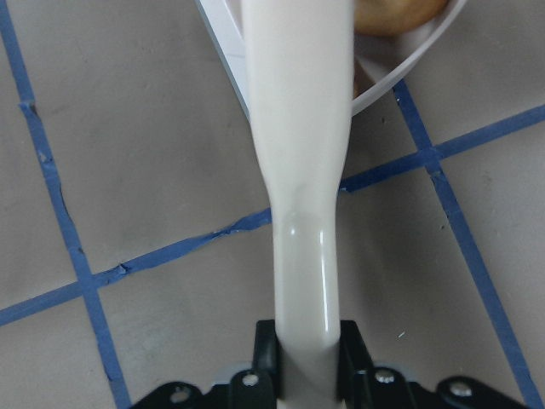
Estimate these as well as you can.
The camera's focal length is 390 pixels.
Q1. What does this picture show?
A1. A long, glossy white object is held in a black gripper above a grey surface marked with blue tape, with a white container partly visible behind it.

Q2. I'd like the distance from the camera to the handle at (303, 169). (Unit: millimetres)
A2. approx. 140 mm

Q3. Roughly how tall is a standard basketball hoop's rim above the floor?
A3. About 3 metres (10 feet).

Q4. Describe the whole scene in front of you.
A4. My black gripper at the bottom is holding a long, smooth white object that runs up to the top of the view. Below it is a grey surface crossed by lines of blue tape. At the top, partly hidden behind the white object, is a white container with something rounded and tan in it.

